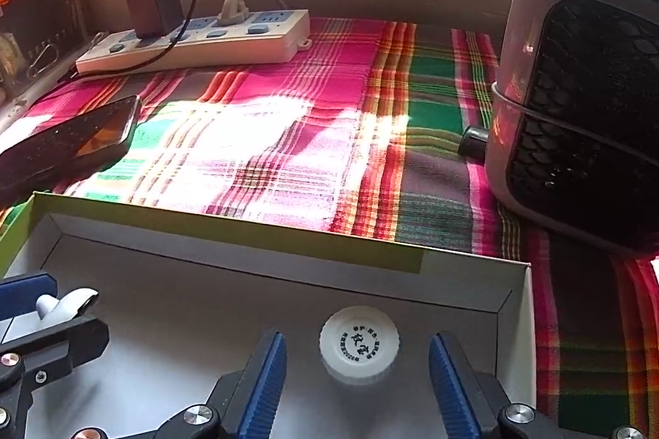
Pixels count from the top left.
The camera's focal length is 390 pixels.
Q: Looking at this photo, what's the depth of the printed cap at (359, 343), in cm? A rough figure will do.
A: 12
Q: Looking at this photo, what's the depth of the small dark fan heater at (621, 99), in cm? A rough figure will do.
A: 11
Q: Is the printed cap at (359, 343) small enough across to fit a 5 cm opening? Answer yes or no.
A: Yes.
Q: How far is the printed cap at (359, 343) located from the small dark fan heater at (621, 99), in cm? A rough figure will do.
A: 13
